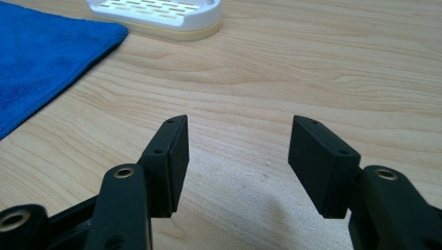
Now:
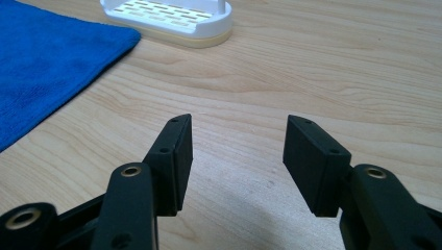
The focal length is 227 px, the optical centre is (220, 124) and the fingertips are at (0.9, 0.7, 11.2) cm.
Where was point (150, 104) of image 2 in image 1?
[138, 100]
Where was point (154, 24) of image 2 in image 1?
[141, 18]
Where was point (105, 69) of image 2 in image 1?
[91, 66]
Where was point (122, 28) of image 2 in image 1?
[108, 24]
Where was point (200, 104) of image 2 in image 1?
[190, 98]
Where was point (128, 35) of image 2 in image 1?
[114, 31]
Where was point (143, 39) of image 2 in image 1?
[130, 34]
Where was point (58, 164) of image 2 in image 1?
[41, 165]
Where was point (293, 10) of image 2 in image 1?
[284, 0]
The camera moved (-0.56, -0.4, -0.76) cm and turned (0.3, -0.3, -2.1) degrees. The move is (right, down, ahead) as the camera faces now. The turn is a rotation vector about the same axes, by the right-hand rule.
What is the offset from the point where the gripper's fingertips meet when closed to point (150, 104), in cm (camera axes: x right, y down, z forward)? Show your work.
Match in image 1: (138, 100)
Lens distortion: small
Without the rotation = (138, 100) rotated by (-0.3, 0.3, 2.1) degrees = (140, 98)
Disparity in x = 140 − 150 = -10 px
Pixels from centre = 140 − 220 = -80 px
Depth = (focal length × move right − pixels from centre × move ahead) ÷ disparity = (227 × (-0.56) − (-80) × (-0.76)) ÷ (-10) = (-127.12 − 60.8) ÷ (-10) = -187.92 ÷ (-10) = 18.8 cm
Right of the camera = (x − centre x) × depth ÷ focal length = (150 − 220) × 18.8 ÷ 227 = -5.8 cm
Down from the camera = (y − centre y) × depth ÷ focal length = (104 − 124) × 18.8 ÷ 227 = -1.7 cm
From the fingertips = (right, down, depth) − fingertips = (-5.8, -1.7, 18.8) − (0.9, 0.7, 11.2) = (-6.7, -2.4, 7.6) cm
Would the fingertips close on that exact spot? no
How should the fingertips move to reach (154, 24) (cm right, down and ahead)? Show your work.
Match in image 1: (141, 18)
Lens distortion: small
Without the rotation = (141, 18) rotated by (-0.3, 0.3, 2.1) degrees = (146, 17)
Disparity in x = 146 − 154 = -8 px, too small to triangulate
Depth by eye ≈ 24.0 cm
Right of the camera = (x − centre x) × depth ÷ focal length = (154 − 220) × 24.0 ÷ 227 = -7.0 cm
Down from the camera = (y − centre y) × depth ÷ focal length = (24 − 124) × 24.0 ÷ 227 = -10.6 cm
From the fingertips = (right, down, depth) − fingertips = (-7.0, -10.6, 24.0) − (0.9, 0.7, 11.2) = (-7.9, -11.3, 12.8) cm
Would the fingertips close on that exact spot? no
